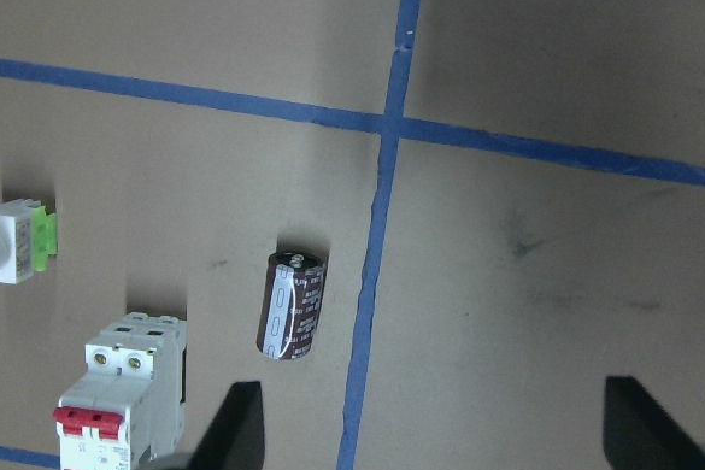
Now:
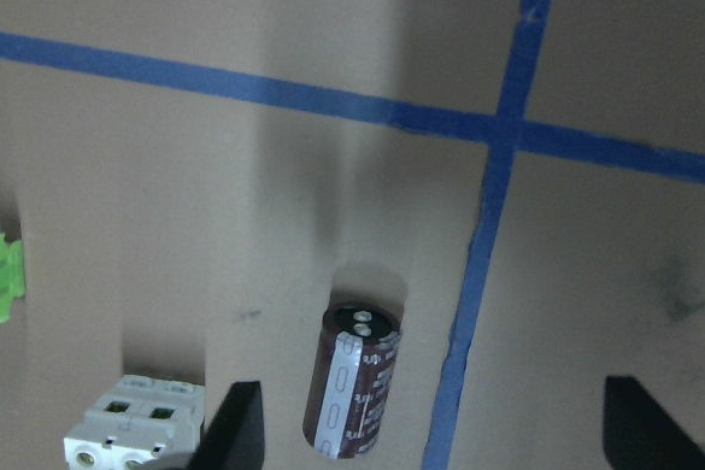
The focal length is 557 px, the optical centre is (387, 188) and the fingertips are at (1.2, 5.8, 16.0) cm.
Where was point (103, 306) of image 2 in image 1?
[113, 260]
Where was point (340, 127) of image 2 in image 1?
[280, 125]
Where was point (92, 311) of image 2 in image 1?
[105, 264]
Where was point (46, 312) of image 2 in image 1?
[71, 266]
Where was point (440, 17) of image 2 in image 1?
[344, 49]
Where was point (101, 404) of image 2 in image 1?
[111, 328]
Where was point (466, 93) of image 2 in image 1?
[364, 99]
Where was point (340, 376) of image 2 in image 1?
[279, 296]
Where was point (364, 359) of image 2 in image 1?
[295, 282]
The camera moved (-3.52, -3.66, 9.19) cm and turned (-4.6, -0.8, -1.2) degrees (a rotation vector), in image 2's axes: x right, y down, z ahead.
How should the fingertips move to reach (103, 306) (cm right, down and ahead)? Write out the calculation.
Same point in image 1: (113, 260)
Lens distortion: small
Without the rotation = (113, 260) rotated by (4.6, 0.8, 1.2) degrees = (123, 209)
Disparity in y = 209 - 306 = -97 px
Pixels from centre = 209 - 188 = 21 px
Depth = (focal length × move down - pixels from centre × move ahead) / disparity = (557 × (-3.66) - 21 × 9.19) / (-97) = (-2038.62 - 192.99) / (-97) = -2231.61 / (-97) = 23.0 cm
Right of the camera = (x - centre x) × depth / focal length = (103 - 387) × 23.0 / 557 = -11.7 cm
Down from the camera = (y - centre y) × depth / focal length = (306 - 188) × 23.0 / 557 = 4.9 cm
From the fingertips = (right, down, depth) - fingertips = (-11.7, 4.9, 23.0) - (1.2, 5.8, 16.0) = (-12.9, -0.9, 7.0) cm
Is that point where the fingertips would close? no
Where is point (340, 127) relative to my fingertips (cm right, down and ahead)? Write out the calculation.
Same point in image 1: (280, 125)
Lens distortion: small
Without the rotation = (280, 125) rotated by (4.6, 0.8, 1.2) degrees = (289, 77)
Disparity in x = 289 - 340 = -51 px
Pixels from centre = 289 - 387 = -98 px
Depth = (focal length × move right - pixels from centre × move ahead) / disparity = (557 × (-3.52) - (-98) × 9.19) / (-51) = (-1960.64 - (-900.62)) / (-51) = -1060.02 / (-51) = 20.8 cm
Right of the camera = (x - centre x) × depth / focal length = (340 - 387) × 20.8 / 557 = -1.8 cm
Down from the camera = (y - centre y) × depth / focal length = (127 - 188) × 20.8 / 557 = -2.3 cm
From the fingertips = (right, down, depth) - fingertips = (-1.8, -2.3, 20.8) - (1.2, 5.8, 16.0) = (-3.0, -8.1, 4.8) cm
Is that point where the fingertips would close? no
